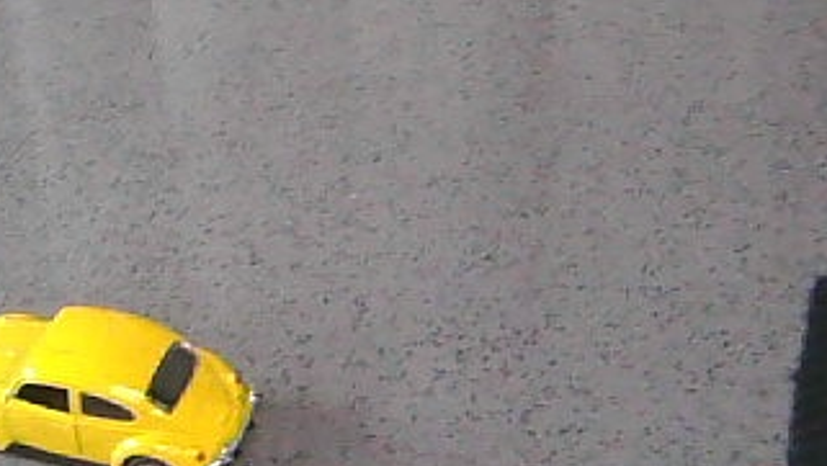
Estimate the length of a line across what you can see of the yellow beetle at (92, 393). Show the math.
Actual size ≈ 4.7 cm
Endpoints: (78, 458), (112, 310)
Size in pixels = √((112 - 78)² + (458 - 310)²) = 152 px
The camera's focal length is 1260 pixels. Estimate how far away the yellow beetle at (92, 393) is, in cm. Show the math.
Depth = focal length · actual size / size in pixels = 1260 · 4.7 / 152 = 39.0 cm
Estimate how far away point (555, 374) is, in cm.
43.7
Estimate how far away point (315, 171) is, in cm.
53.4
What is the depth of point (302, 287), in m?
0.477
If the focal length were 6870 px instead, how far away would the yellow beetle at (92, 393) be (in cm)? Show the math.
Depth = focal length · actual size / size in pixels = 6870 · 4.7 / 152 = 212.4 cm
